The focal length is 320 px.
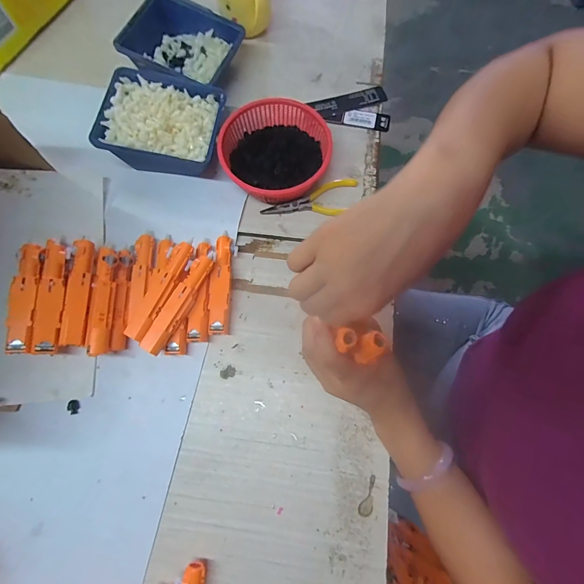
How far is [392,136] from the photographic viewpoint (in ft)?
4.212

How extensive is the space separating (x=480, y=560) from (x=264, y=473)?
0.663ft

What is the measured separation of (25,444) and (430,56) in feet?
6.103

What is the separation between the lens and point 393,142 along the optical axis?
4.208ft

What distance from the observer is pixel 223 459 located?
1.113ft

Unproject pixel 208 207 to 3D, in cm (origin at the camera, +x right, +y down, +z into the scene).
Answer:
(-10.9, -11.0, 41.3)

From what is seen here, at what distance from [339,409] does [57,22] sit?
724 mm

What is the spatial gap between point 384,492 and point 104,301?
358 millimetres

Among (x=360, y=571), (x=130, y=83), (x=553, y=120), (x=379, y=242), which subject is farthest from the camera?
(x=130, y=83)

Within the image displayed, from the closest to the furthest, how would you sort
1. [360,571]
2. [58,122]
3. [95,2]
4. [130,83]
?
[360,571]
[130,83]
[58,122]
[95,2]

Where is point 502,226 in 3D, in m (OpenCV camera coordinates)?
(0.793, -0.248, 1.200)

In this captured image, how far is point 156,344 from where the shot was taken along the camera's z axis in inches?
13.45

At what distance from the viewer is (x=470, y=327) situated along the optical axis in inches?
20.23

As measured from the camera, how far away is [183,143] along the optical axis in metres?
0.401

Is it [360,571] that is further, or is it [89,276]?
[89,276]

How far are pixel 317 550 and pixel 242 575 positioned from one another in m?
0.076

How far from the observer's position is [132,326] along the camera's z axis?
0.346m

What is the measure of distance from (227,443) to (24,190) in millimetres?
391

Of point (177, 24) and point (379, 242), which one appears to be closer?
point (379, 242)

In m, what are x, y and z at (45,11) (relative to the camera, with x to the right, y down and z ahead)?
(-0.381, -0.434, 0.491)

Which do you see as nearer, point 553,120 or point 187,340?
point 553,120

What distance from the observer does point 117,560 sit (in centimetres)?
31.4

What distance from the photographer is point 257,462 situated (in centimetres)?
33.8
